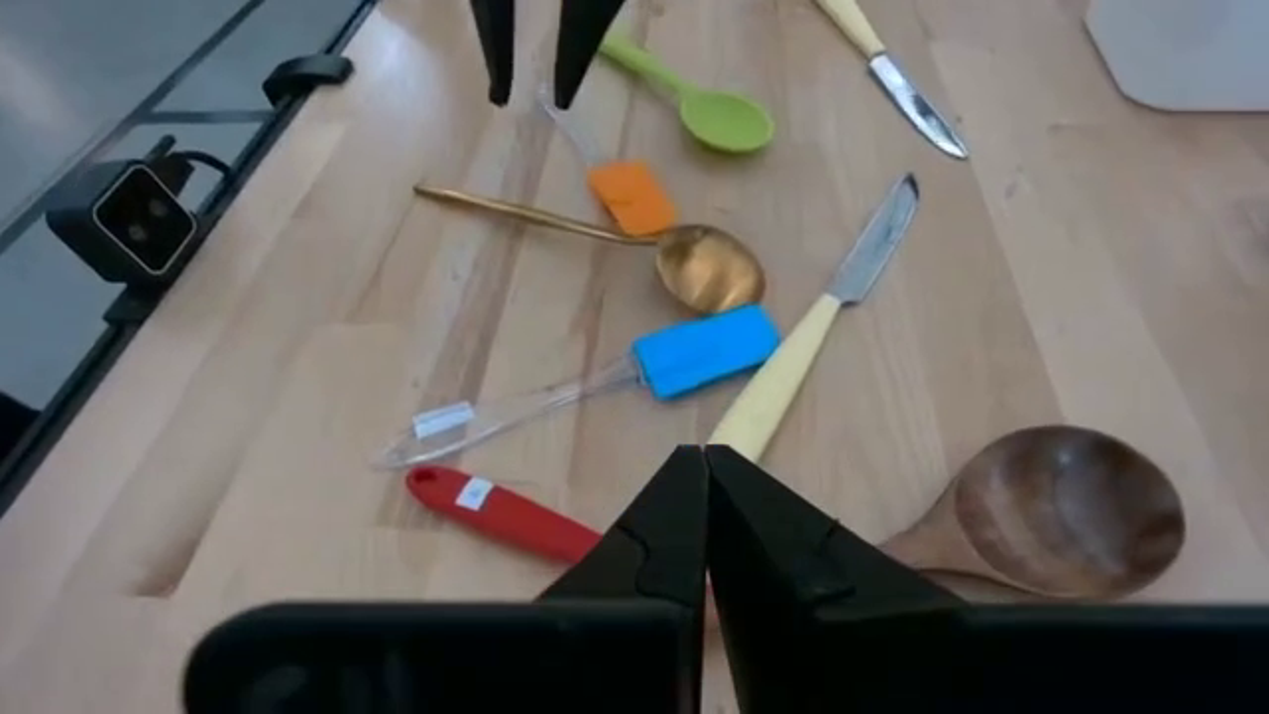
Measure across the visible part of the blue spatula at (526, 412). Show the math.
Real size ~ 17.5 cm
Endpoints: (380, 464), (775, 326)
Size in pixels = sqrt((775 - 380)**2 + (464 - 326)**2) = 418 px
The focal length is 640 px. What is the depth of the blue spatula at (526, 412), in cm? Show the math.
Distance from the camera = focal length * real size / size in pixels = 640 * 17.5 / 418 = 26.8 cm
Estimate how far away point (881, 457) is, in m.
0.243
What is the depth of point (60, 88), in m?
2.249
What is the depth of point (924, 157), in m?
0.349
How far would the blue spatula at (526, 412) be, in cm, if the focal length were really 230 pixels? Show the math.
Distance from the camera = focal length * real size / size in pixels = 230 * 17.5 / 418 = 9.6 cm
